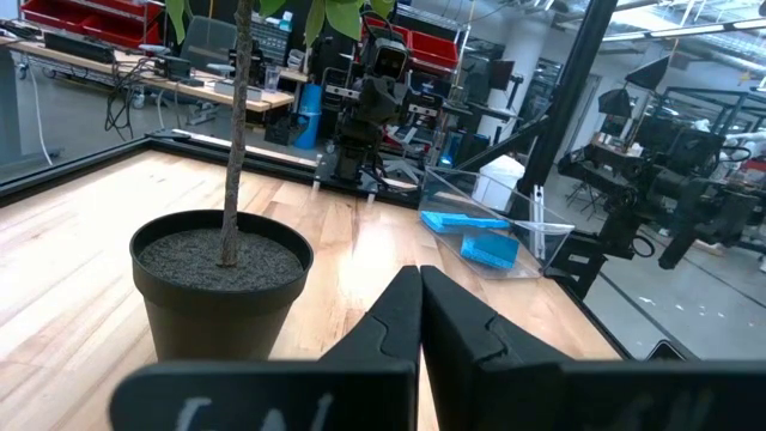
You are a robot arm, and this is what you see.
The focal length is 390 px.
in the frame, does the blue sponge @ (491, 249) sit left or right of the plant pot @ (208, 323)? right
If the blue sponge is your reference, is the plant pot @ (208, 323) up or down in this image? down
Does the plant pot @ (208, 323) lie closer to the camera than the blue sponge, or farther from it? closer
